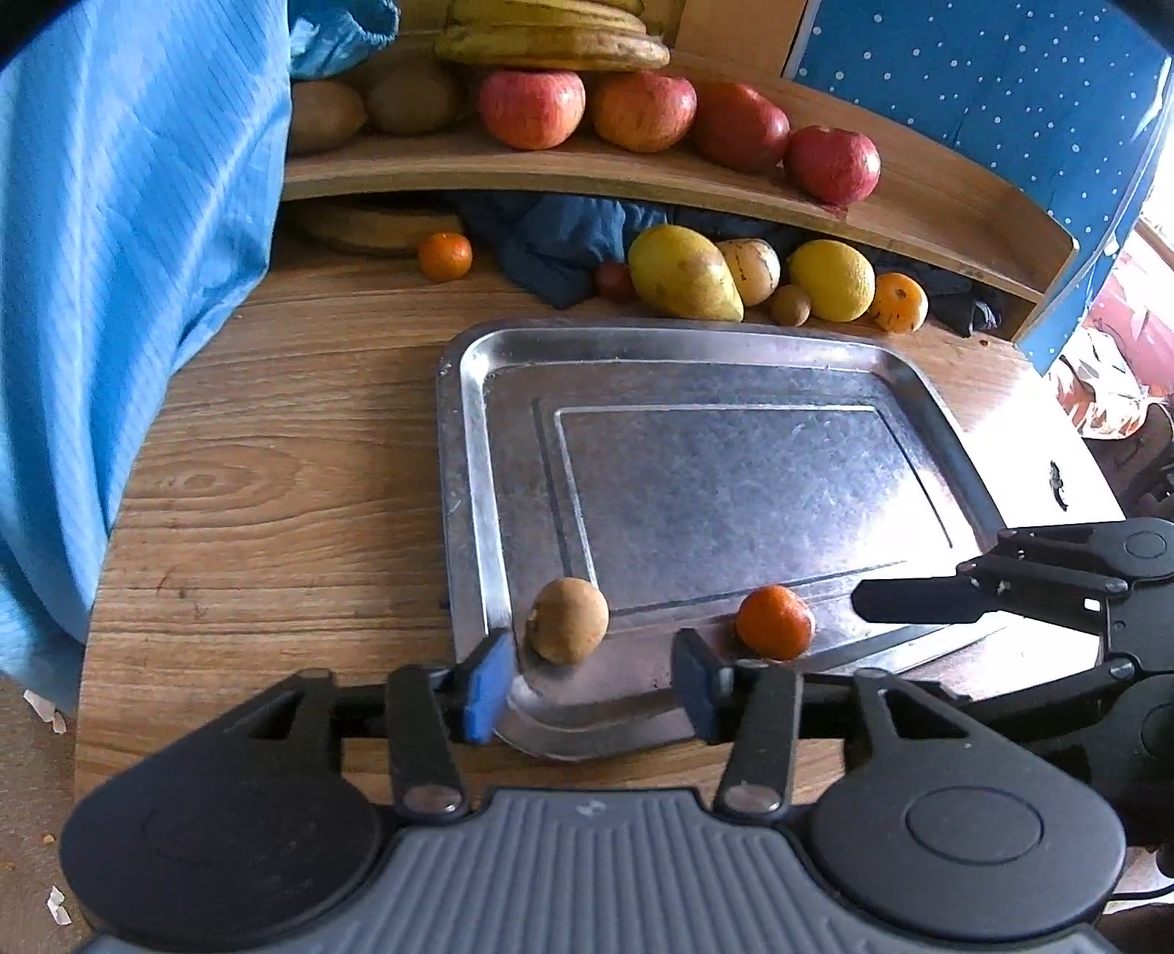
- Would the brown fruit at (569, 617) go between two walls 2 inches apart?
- Yes.
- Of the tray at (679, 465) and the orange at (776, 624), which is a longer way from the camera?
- The tray.
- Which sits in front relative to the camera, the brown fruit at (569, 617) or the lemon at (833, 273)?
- The brown fruit.
